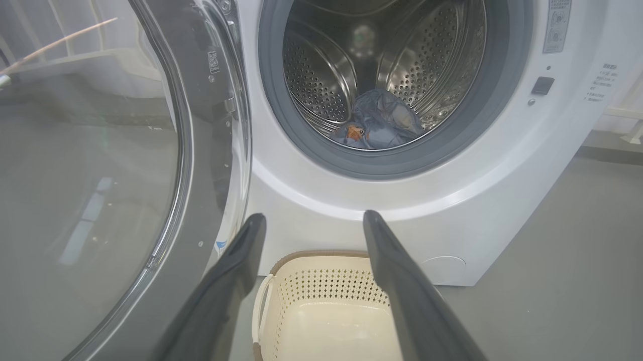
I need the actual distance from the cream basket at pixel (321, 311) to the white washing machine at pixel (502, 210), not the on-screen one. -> Around 38.3 centimetres, point to point.
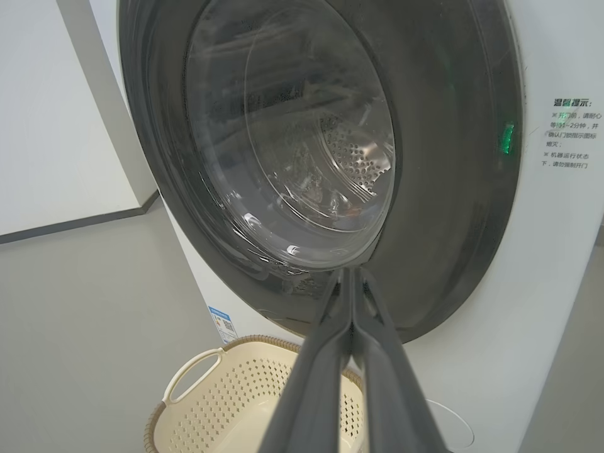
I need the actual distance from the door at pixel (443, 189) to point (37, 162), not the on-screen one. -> Around 165.8 centimetres, point to point.
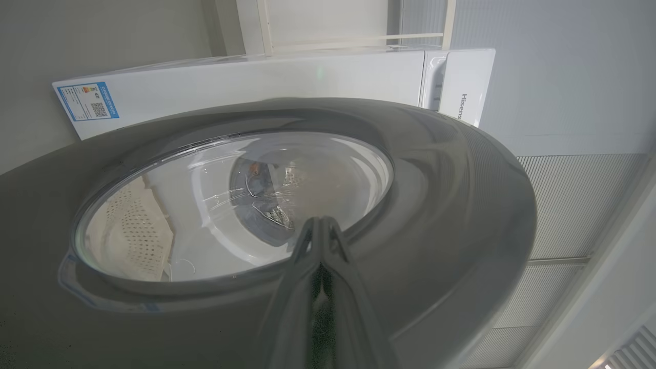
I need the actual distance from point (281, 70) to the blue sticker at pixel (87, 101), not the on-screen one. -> Around 38.5 centimetres, point to point.
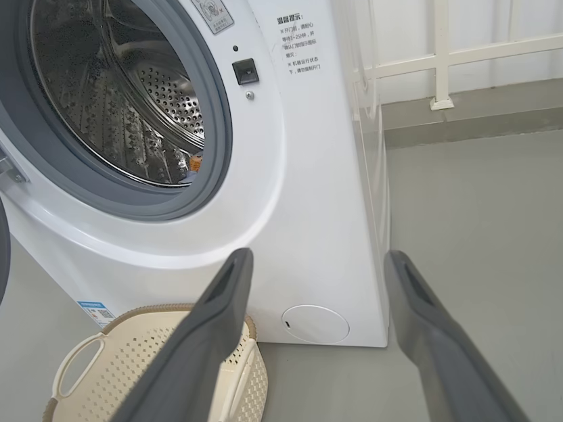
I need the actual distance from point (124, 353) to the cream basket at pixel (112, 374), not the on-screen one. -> Around 3.5 centimetres, point to point.
